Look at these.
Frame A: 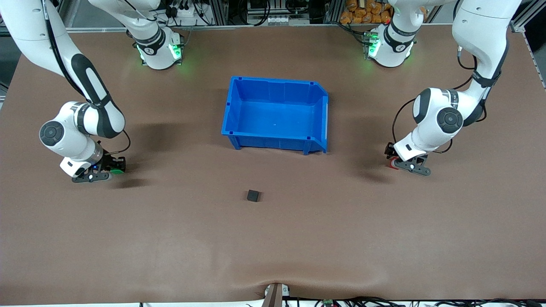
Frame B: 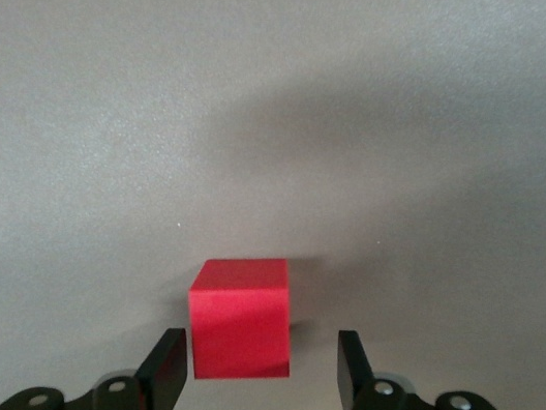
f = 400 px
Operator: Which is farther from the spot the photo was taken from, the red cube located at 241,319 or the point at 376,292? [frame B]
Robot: the point at 376,292
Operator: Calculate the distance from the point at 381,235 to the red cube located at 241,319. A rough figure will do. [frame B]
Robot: 7 cm
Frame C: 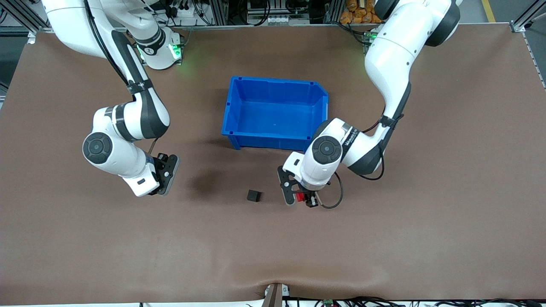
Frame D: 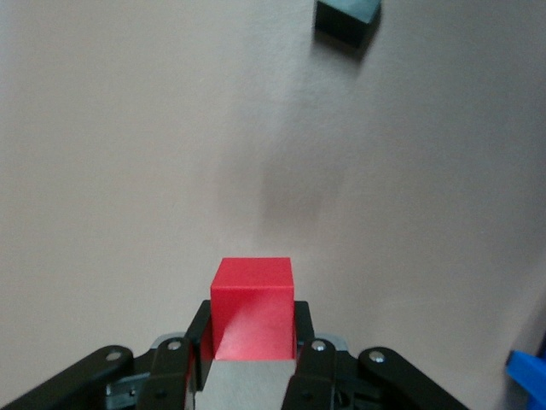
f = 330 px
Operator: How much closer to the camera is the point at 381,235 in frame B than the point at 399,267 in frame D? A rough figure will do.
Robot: 6 cm
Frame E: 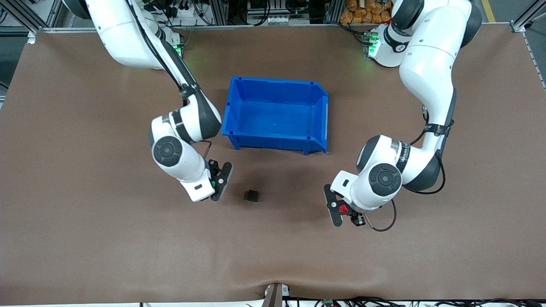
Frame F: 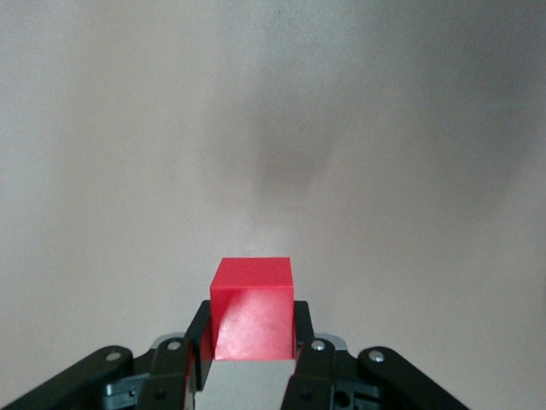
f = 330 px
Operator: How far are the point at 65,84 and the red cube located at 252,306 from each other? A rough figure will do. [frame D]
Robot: 23 cm
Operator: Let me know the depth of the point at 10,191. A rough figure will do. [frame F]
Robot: 27 cm
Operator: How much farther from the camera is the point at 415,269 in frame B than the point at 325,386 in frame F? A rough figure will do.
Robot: 8 cm
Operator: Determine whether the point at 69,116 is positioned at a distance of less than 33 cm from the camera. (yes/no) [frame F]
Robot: yes
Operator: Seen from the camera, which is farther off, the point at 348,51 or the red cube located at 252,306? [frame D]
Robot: the point at 348,51
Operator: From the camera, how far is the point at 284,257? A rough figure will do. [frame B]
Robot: 17 cm
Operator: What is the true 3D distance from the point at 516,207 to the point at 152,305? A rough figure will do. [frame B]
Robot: 16 cm
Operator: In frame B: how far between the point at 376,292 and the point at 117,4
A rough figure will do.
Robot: 16 cm
